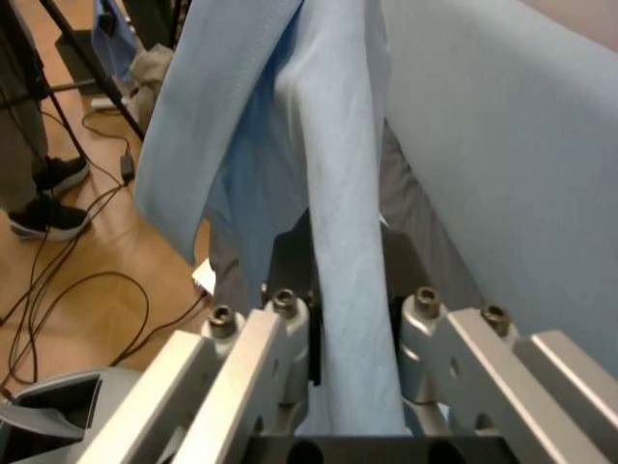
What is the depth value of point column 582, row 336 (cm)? 50.9 cm
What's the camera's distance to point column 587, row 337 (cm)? 50.3 cm
